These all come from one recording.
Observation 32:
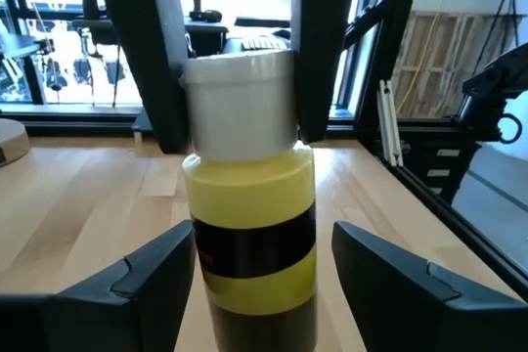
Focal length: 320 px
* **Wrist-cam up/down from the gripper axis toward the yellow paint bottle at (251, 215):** up
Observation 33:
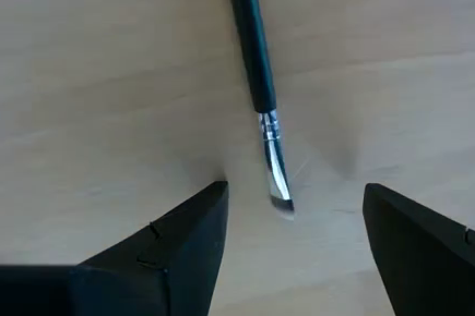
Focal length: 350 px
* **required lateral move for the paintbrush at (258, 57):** left
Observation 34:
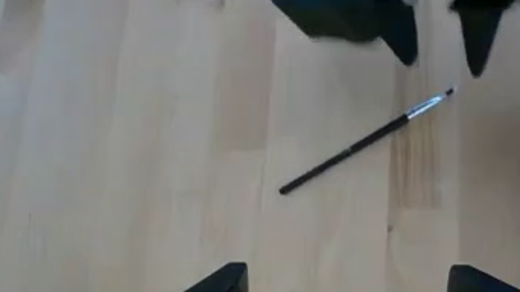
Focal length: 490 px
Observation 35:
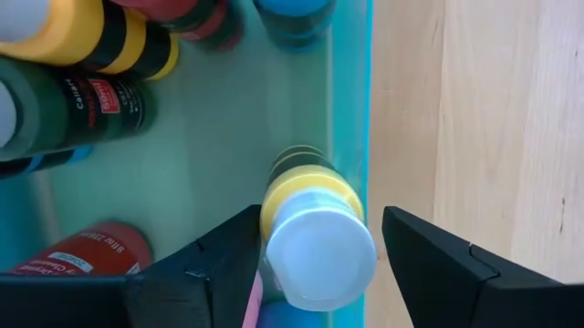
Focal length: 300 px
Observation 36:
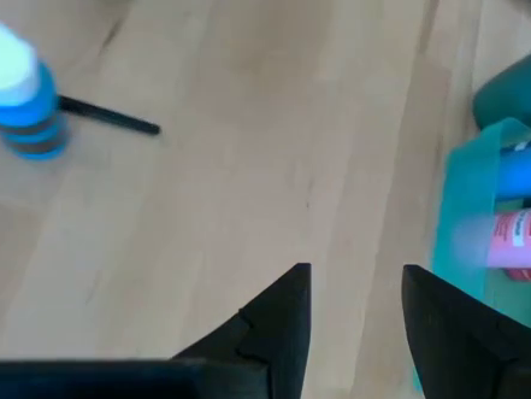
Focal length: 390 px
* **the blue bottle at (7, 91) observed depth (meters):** 0.15
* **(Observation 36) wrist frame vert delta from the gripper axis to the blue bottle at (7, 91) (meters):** up 0.05
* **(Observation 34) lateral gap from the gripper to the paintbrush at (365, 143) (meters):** right 0.04
